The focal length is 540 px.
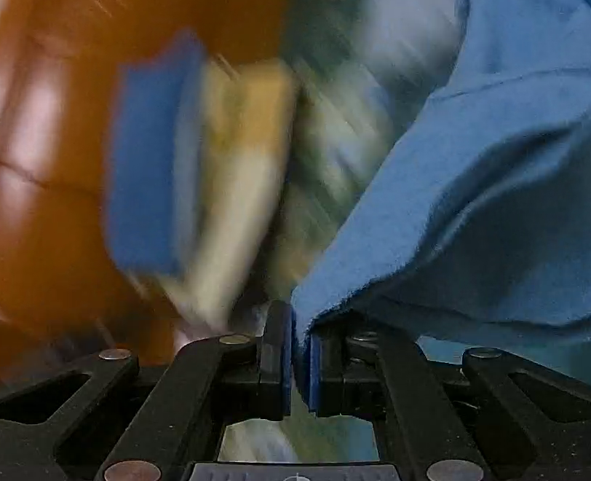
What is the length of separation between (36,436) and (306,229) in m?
0.811

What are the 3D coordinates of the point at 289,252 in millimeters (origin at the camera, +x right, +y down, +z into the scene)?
(-10, 20, 907)

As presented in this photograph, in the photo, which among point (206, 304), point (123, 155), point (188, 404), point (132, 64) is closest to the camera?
point (188, 404)

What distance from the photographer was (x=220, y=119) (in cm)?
88.7

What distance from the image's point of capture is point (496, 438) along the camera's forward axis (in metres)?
0.073

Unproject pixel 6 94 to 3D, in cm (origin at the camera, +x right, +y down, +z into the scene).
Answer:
(-58.4, -28.3, 96.1)

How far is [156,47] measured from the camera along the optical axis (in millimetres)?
1054

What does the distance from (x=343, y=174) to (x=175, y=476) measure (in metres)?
0.763

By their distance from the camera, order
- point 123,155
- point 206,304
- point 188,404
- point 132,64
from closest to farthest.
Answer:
point 188,404 < point 206,304 < point 123,155 < point 132,64

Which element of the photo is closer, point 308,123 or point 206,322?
point 206,322

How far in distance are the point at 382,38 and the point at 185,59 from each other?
1.282 ft

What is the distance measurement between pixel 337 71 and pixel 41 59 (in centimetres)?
59.9

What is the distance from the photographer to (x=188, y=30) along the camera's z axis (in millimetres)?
1082

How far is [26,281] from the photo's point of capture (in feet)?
3.197

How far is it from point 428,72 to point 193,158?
419 millimetres

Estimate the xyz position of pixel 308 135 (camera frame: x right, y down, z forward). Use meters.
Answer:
(0.024, -0.184, 0.946)

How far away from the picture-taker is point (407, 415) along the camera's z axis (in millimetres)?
73

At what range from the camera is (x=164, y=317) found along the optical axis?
1064mm

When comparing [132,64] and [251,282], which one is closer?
[251,282]

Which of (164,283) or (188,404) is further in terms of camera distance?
(164,283)

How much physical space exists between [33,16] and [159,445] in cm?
116.2

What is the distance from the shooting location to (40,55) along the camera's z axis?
978 mm

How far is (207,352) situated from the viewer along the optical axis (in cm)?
9.6
